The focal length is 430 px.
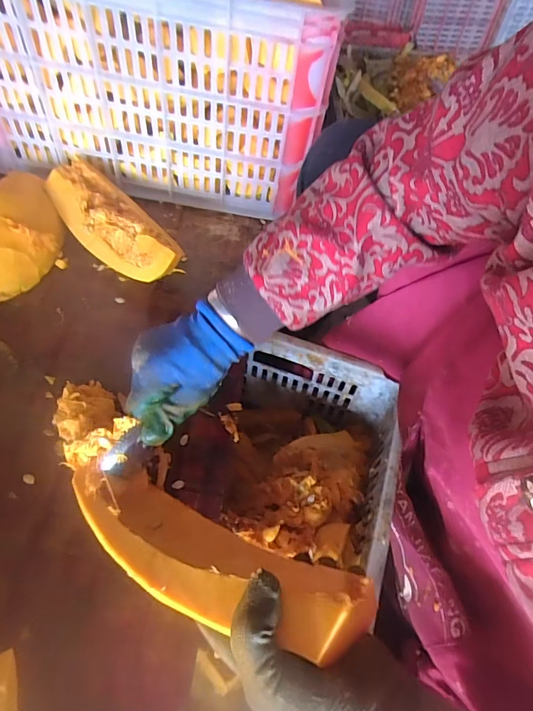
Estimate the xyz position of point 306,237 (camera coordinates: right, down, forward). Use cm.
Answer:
(3.2, -9.6, 34.9)

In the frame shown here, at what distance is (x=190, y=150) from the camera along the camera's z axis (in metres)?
0.611

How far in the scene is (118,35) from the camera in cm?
50.2

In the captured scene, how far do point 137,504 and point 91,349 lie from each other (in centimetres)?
21.0

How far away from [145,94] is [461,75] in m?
0.437

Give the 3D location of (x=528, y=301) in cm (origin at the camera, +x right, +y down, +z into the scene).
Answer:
(10.7, -2.2, 17.6)

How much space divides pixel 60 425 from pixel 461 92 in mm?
416

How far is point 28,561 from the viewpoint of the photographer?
364mm

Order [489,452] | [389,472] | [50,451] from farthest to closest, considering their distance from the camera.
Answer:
[389,472], [50,451], [489,452]

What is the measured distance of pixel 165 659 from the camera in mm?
338

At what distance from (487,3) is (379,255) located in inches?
59.55

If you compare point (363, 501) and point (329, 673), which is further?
point (363, 501)

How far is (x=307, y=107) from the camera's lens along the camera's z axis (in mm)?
548

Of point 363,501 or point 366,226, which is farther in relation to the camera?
point 363,501

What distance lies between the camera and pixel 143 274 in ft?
1.775

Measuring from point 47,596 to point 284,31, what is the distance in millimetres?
604

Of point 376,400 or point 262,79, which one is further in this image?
point 376,400

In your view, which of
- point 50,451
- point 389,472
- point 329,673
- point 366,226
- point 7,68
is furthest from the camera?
point 7,68

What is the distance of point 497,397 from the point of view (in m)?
0.235

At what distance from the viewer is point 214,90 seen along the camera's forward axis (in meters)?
0.550

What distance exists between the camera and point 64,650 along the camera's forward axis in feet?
1.086

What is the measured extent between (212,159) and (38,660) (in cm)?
59.9

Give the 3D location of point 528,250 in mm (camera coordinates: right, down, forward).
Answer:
(118, -47, 194)
